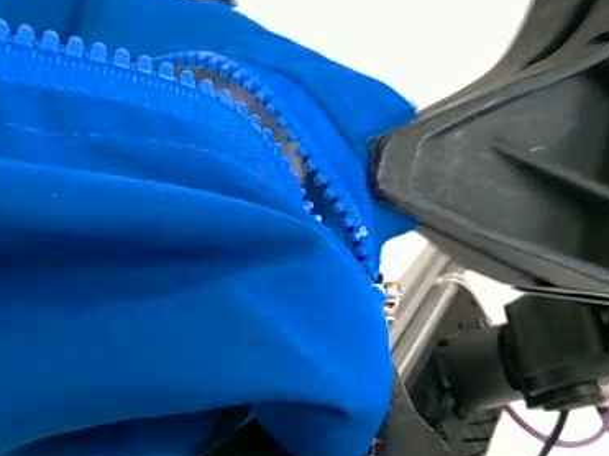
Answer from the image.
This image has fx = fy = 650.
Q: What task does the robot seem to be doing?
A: Working a zipper on a blue item
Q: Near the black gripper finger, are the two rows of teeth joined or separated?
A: Separated
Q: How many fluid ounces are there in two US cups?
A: There are 16 US fluid ounces in two US cups.
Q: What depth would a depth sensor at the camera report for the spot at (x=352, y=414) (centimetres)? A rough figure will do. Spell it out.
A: Nine centimetres.
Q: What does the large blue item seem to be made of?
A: It seems to be made of smooth woven fabric.
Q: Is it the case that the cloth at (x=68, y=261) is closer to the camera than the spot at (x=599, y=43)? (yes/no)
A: Yes.
